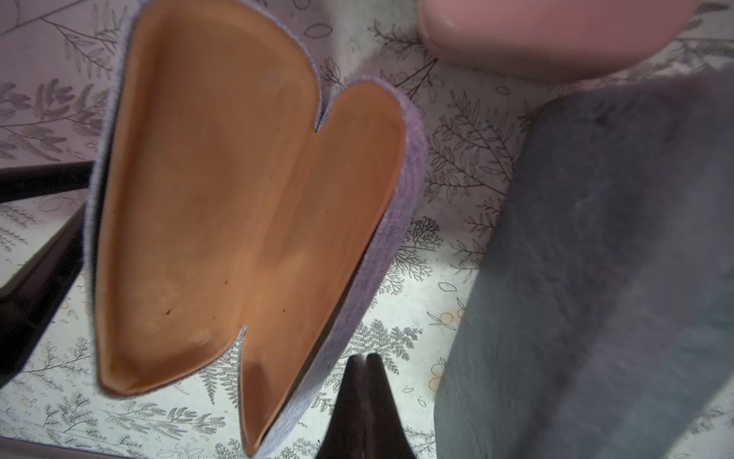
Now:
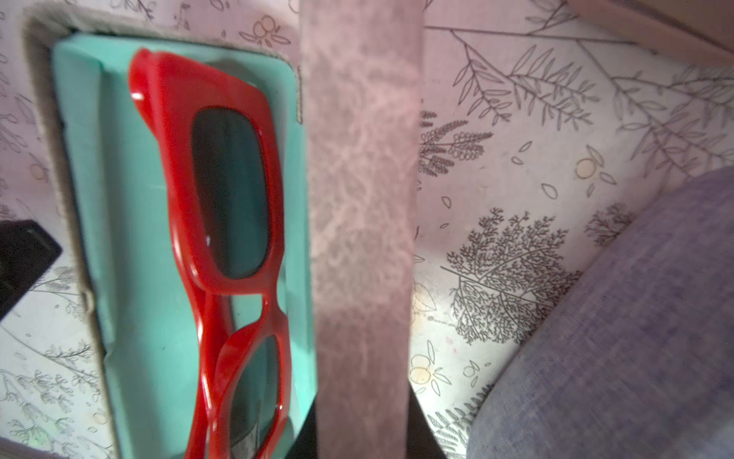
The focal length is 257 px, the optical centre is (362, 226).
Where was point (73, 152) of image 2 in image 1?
out of view
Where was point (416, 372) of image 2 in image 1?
moved
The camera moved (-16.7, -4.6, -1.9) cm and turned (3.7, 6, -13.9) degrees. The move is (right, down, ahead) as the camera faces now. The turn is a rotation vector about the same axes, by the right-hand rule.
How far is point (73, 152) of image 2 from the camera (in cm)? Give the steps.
Same point in image 1: out of view, so can't triangulate
Estimated depth ≈ 9.3 cm
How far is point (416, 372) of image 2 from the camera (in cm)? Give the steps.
Same point in image 1: it moved, so can't triangulate
Estimated depth ≈ 8.0 cm
